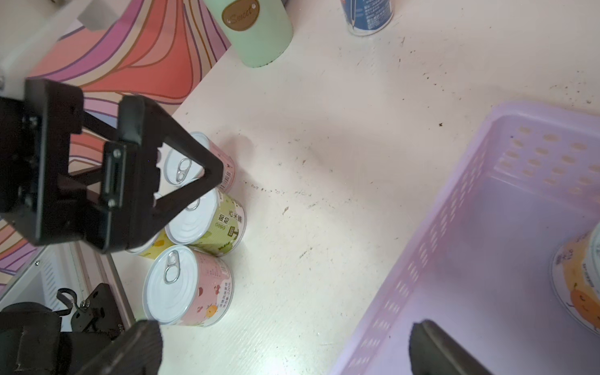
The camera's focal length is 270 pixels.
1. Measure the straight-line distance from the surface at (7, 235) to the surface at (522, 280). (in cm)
73.9 centimetres
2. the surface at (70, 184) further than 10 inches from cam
No
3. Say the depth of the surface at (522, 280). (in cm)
22.7 centimetres
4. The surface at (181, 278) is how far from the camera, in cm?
27.8 centimetres
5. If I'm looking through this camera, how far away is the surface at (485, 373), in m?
0.071 metres
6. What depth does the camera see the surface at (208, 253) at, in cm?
32.9 centimetres
